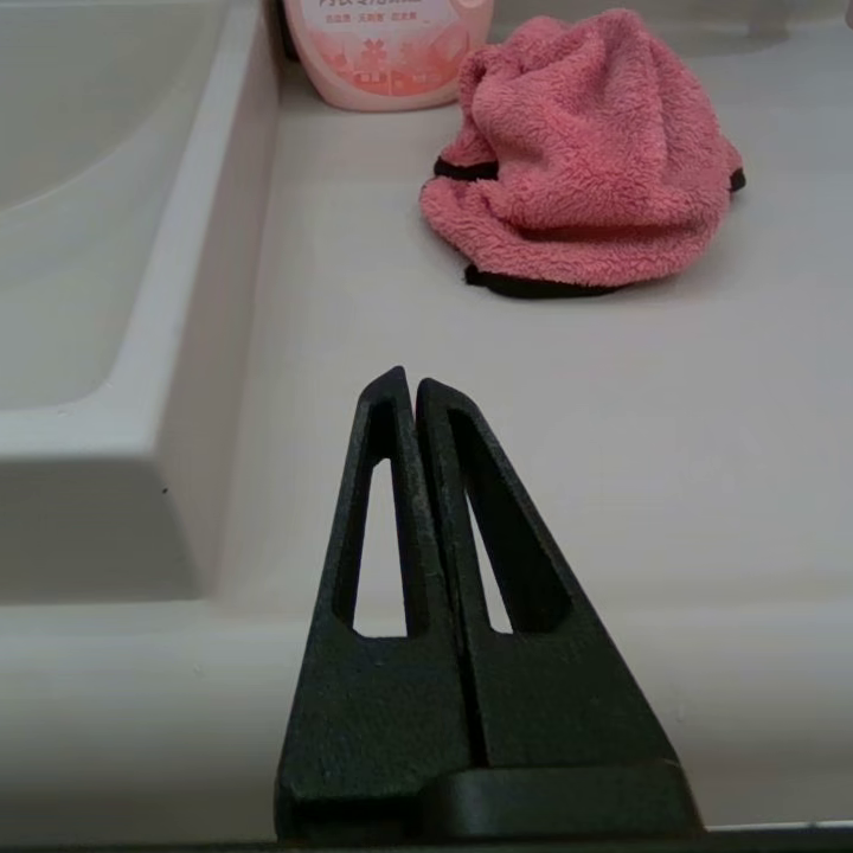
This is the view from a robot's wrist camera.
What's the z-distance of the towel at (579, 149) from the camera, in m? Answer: The towel at (579, 149) sits about 0.282 m away.
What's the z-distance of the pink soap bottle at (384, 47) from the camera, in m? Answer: The pink soap bottle at (384, 47) sits about 0.395 m away.
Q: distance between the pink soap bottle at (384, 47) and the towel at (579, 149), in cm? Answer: Straight line: 16.3 cm.
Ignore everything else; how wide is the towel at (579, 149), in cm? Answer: About 11.9 cm across.
